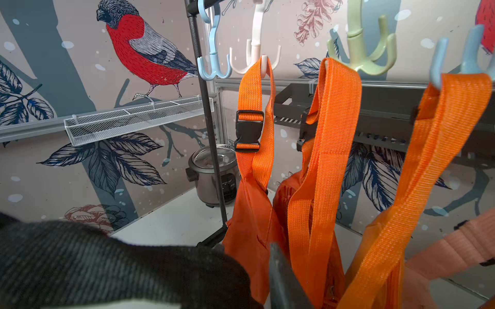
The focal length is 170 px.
Q: In a copy of this image mirrored left-to-right, is the light-blue hook seen at (214, 57) to the left or right of the coarse woven strap seen at (449, 114)?
A. right
B. left
A: A. right
Q: To bring the coarse woven strap seen at (449, 114) horizontally closer to the light-blue hook seen at (214, 57), is moving it rightward in the image the wrong way?
A. yes
B. no
A: A. yes
Q: To make 'the coarse woven strap seen at (449, 114) is ___ the camera than the light-blue hook seen at (214, 57)' true, which would you put in the blank, closer to or farther from?
A. farther from
B. closer to
A: B. closer to
Q: Cropping slivers off the image's upper edge, which object is lost sooner, the light-blue hook seen at (214, 57) or the coarse woven strap seen at (449, 114)?
A. the coarse woven strap
B. the light-blue hook
A: B. the light-blue hook
Q: Subtracting the camera distance of the light-blue hook seen at (214, 57) from that of the coarse woven strap seen at (449, 114), is the result positive or negative?
A. positive
B. negative
A: B. negative
